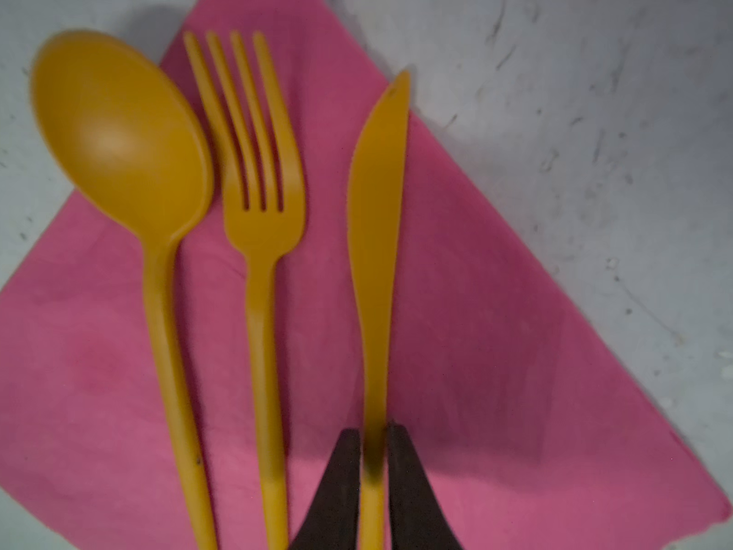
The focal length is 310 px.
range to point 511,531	10.6 cm
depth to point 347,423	10.1 cm
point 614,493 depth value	9.8 cm
